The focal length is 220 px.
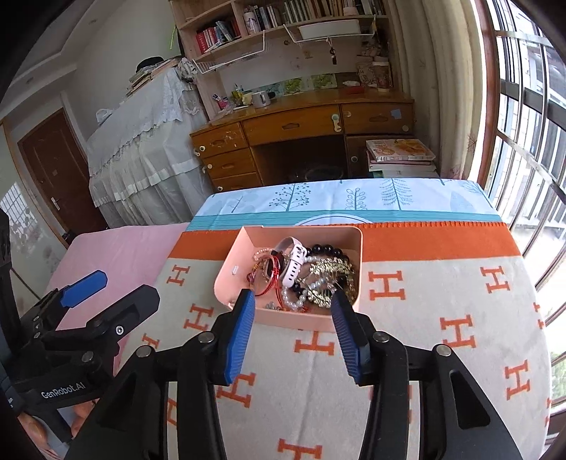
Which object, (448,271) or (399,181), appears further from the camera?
(399,181)

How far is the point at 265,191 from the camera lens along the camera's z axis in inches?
19.08

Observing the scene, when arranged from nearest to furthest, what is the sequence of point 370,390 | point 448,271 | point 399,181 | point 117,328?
point 117,328 < point 370,390 < point 448,271 < point 399,181

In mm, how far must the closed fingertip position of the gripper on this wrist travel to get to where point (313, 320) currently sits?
98

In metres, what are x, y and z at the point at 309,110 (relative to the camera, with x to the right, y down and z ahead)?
(0.077, -0.608, 0.854)

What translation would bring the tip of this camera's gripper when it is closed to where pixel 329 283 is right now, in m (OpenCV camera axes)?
(0.044, 0.012, 0.130)

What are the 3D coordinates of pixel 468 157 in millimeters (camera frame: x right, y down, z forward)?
(496, -243, 425)

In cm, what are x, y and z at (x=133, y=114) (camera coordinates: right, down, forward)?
(-113.4, -92.0, 102.2)

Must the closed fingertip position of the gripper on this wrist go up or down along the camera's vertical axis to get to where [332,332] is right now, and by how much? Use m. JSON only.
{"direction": "down", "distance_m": 0.065}

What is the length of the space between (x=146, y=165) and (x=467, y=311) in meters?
1.607

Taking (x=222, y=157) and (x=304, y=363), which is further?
(x=222, y=157)

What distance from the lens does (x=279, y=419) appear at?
0.173 m

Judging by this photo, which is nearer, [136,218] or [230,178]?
[230,178]

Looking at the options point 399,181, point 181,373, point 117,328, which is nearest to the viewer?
point 181,373

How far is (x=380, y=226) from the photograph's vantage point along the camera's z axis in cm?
32.5

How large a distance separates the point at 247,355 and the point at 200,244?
0.252 metres

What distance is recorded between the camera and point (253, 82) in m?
1.195

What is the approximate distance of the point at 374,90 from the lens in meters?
0.894

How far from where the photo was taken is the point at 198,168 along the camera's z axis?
4.123 ft

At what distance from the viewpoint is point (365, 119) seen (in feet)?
2.709

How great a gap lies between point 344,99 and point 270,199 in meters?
0.708

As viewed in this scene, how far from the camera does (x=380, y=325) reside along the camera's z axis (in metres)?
0.223

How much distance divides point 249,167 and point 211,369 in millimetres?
1213

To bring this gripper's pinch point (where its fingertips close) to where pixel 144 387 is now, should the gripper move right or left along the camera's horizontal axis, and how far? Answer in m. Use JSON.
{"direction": "left", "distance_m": 0.050}

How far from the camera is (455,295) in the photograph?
0.214m

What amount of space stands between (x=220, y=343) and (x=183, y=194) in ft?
4.578

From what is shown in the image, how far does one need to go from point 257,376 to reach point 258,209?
31.7cm
